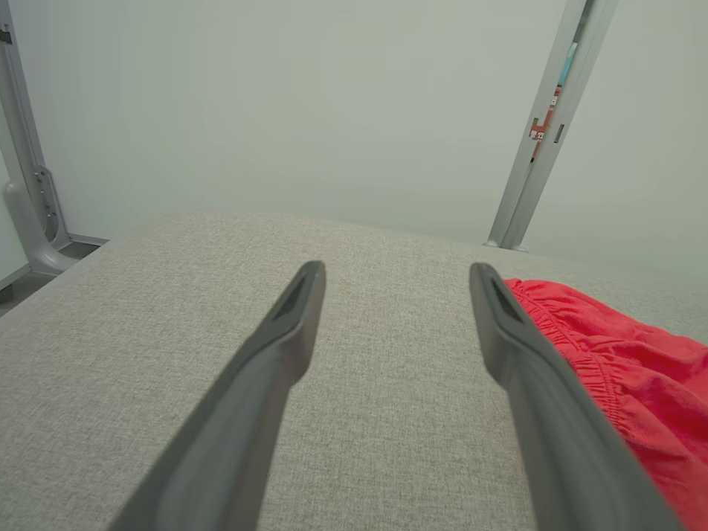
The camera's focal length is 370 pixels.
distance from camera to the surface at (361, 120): 676 mm
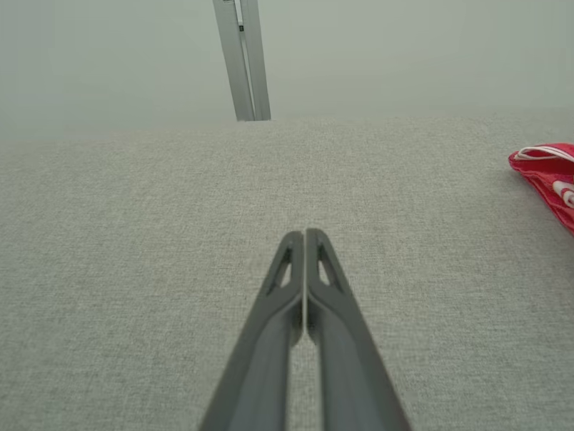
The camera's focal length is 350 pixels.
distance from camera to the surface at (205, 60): 683 mm
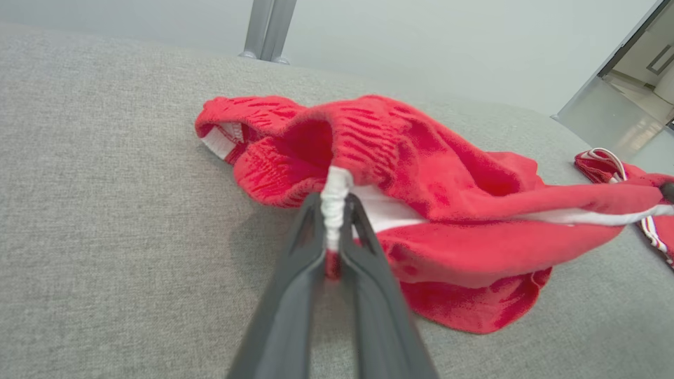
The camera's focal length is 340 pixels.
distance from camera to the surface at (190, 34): 587 mm
